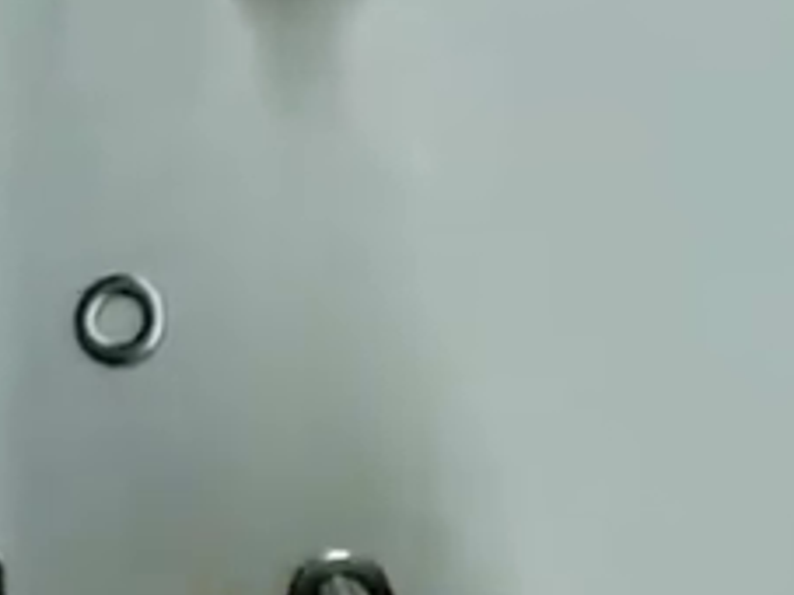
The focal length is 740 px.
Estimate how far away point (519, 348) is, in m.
0.150
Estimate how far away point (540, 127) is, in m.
0.164
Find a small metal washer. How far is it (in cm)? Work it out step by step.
Location: (113, 292)
Endpoints: (118, 274), (118, 365)
Apparent span = 365 − 274 = 91 px
True span ≈ 1.9 cm
Depth = focal length × true span / apparent span = 740 × 1.9 / 91 = 15.5 cm
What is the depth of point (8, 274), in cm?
15.1
